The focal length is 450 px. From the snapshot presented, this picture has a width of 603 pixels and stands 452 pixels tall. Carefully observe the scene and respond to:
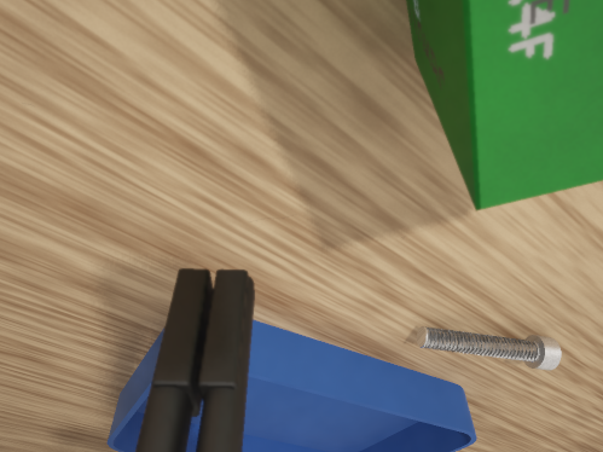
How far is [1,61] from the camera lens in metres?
0.14

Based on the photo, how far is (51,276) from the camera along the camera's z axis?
21.5 cm

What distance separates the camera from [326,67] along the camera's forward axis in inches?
5.80

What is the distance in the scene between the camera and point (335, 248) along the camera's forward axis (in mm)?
205

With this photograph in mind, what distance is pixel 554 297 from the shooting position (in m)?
0.23

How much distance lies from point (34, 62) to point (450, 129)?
4.97 inches

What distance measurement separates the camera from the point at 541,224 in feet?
0.65

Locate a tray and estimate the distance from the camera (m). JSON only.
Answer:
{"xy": [319, 423], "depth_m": 0.337}

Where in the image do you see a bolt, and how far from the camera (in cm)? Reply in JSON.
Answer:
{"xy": [498, 346], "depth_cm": 24.4}

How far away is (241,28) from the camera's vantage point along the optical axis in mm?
139

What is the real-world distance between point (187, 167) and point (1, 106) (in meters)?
0.06

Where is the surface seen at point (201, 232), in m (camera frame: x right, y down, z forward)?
(-0.044, 0.003, 0.197)

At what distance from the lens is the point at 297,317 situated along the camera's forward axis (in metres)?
0.24

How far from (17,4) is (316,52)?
0.284 ft

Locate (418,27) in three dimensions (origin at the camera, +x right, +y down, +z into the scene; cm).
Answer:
(3.0, -5.0, 12.0)
